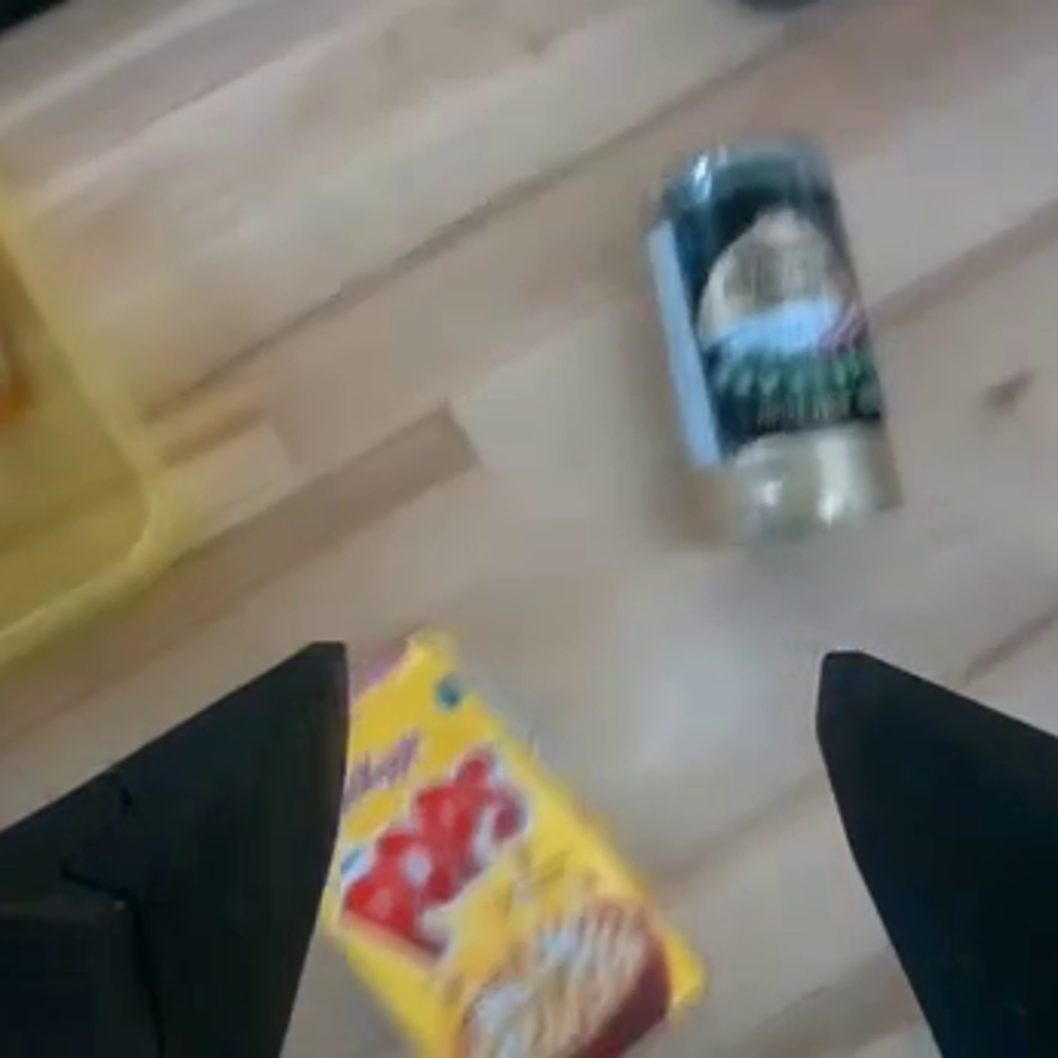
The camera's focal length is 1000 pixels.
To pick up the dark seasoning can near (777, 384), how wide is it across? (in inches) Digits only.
2.2
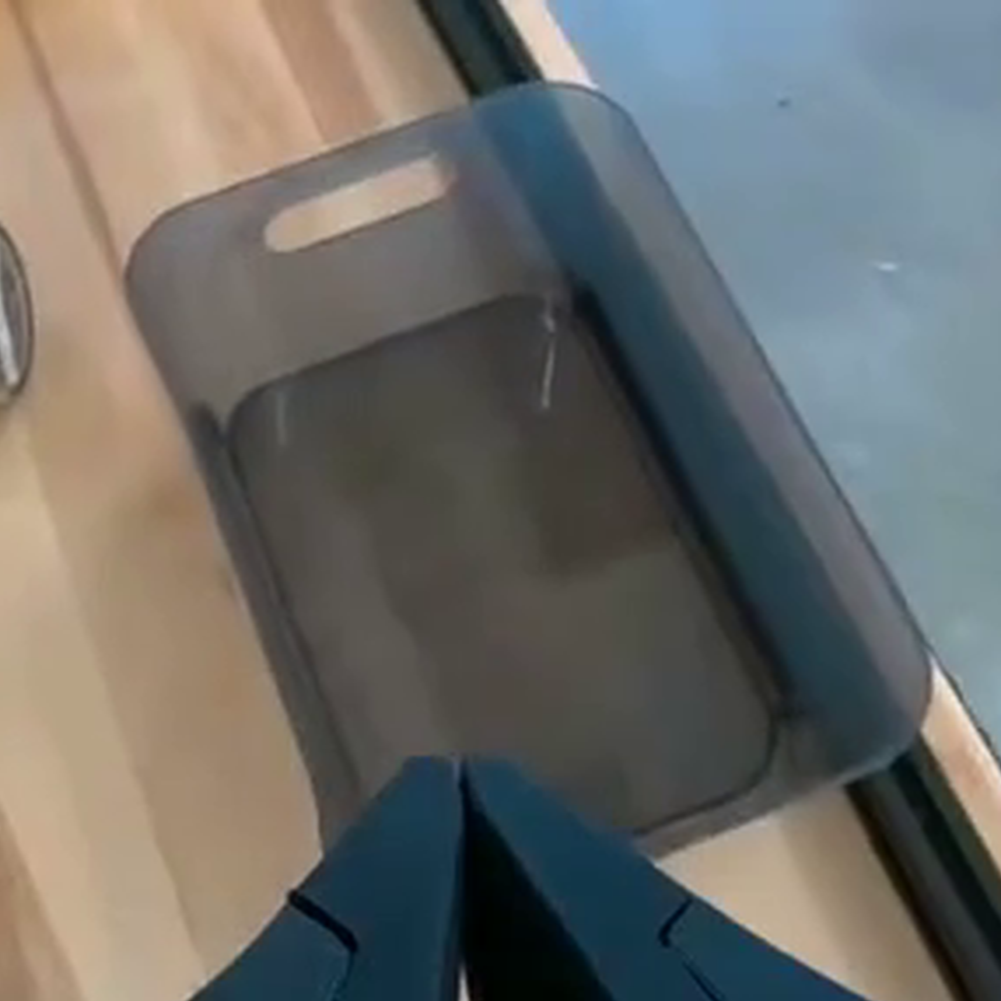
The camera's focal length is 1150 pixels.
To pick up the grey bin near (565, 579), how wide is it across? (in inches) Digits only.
6.2
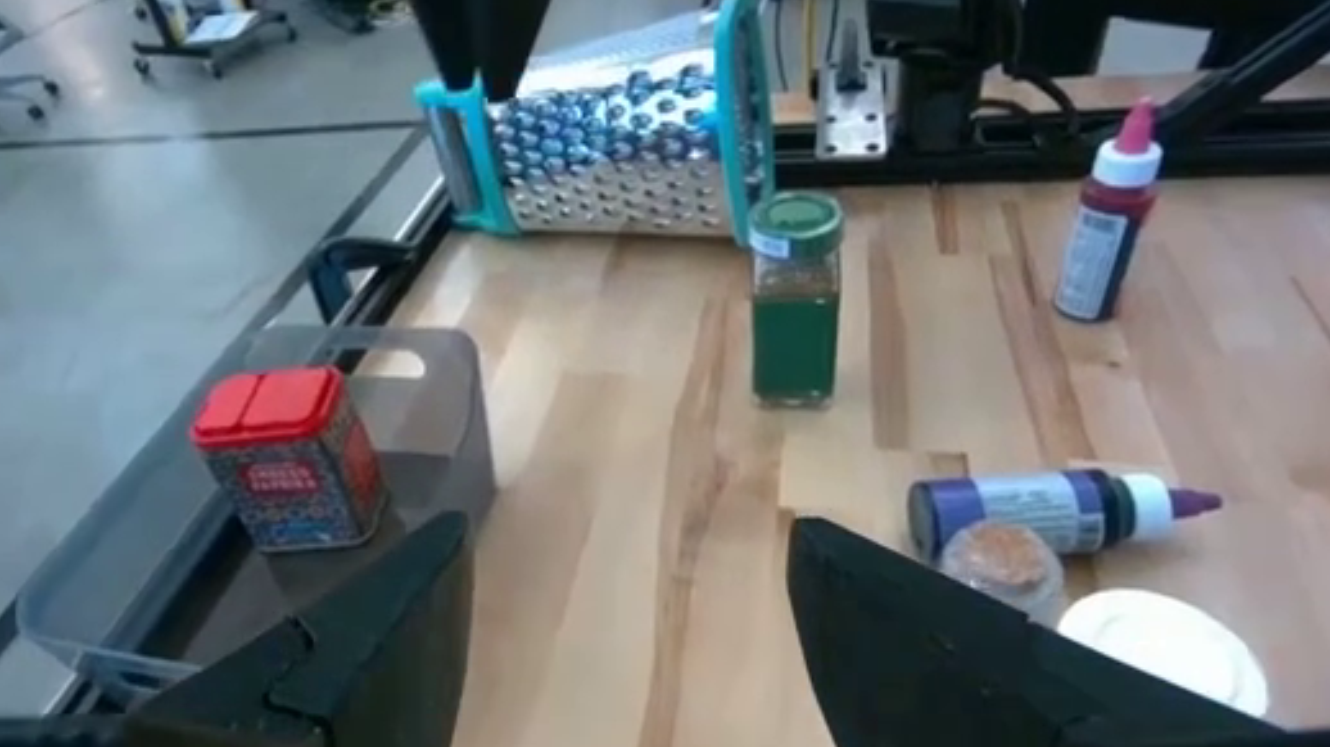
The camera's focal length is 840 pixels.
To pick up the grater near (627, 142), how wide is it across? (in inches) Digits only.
5.0
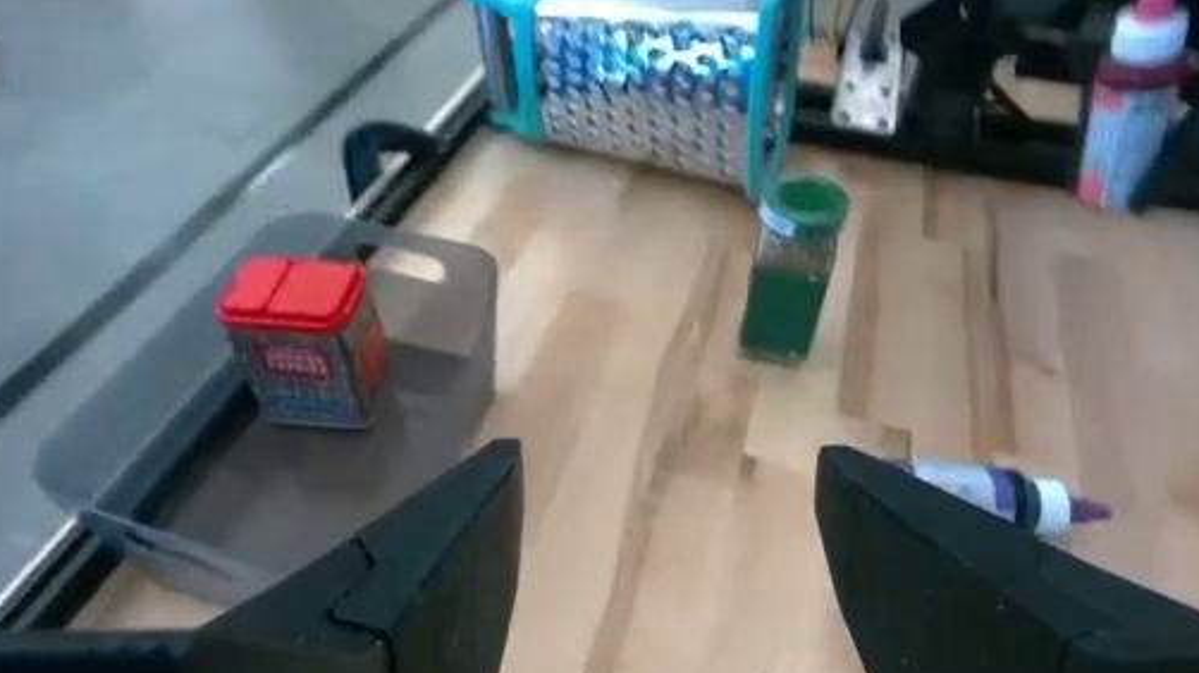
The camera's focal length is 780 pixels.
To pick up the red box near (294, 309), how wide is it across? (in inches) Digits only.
2.8
